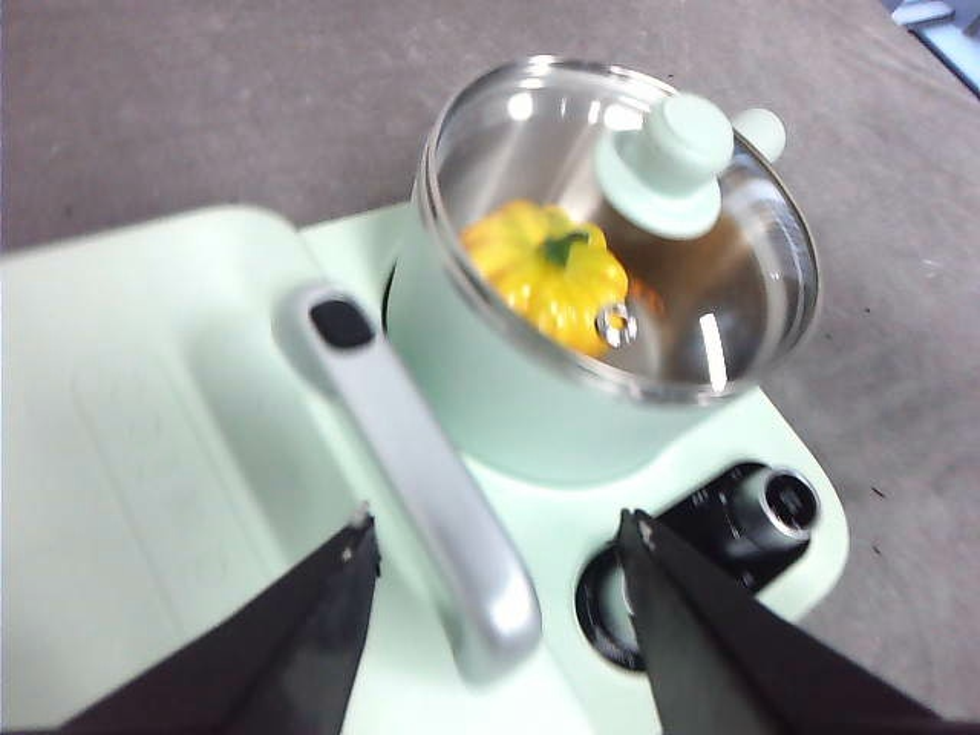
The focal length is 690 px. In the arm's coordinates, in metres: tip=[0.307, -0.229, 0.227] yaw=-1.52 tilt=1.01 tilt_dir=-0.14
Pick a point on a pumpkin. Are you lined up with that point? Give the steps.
Pumpkin: pixel (550, 274)
Spot straight below the gripper: (404, 674)
Gap right in the picture ≈ 0.045 m
Gap up in the picture ≈ 0.147 m
Picture right, in the arm's axes = (cos(yaw), sin(yaw)) = (cos(-1.52), sin(-1.52)) = (0.051, -0.999)
Picture up, in the arm's axes = (-sin(yaw), cos(yaw)) = (0.999, 0.051)
Move = gap right · picture right + gap up · picture up = 0.045 · (0.051, -0.999) + 0.147 · (0.999, 0.051) = (0.149, -0.037) m
New position = tip + move = (0.307, -0.229) + (0.149, -0.037) = (0.456, -0.266) m
Length of the move = √(0.149² + (-0.037)²) = 0.154 m
Lined up (within 0.02 m)? 0.154 ≥ 0.02, so no
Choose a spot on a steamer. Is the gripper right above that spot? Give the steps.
Steamer: pixel (506, 415)
Spot straight below the gripper: (404, 674)
Gap right in the picture ≈ 0.028 m
Gap up in the picture ≈ 0.087 m
Picture right, in the arm's axes = (cos(yaw), sin(yaw)) = (cos(-1.52), sin(-1.52)) = (0.051, -0.999)
Picture up, in the arm's axes = (-sin(yaw), cos(yaw)) = (0.999, 0.051)
Move = gap right · picture right + gap up · picture up = 0.028 · (0.051, -0.999) + 0.087 · (0.999, 0.051) = (0.088, -0.024) m
New position = tip + move = (0.307, -0.229) + (0.088, -0.024) = (0.395, -0.253) m
Length of the move = √(0.088² + (-0.024)²) = 0.091 m
Lined up (within 0.02 m)? 0.091 ≥ 0.02, so no
